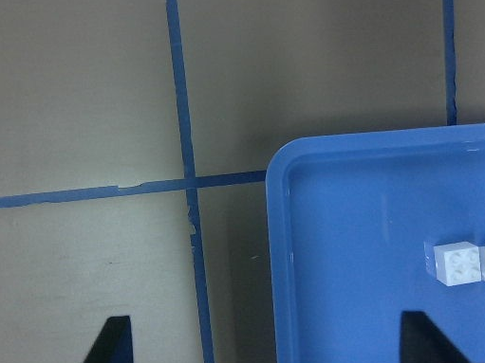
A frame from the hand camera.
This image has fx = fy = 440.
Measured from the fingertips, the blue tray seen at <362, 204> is 0.262 metres away.
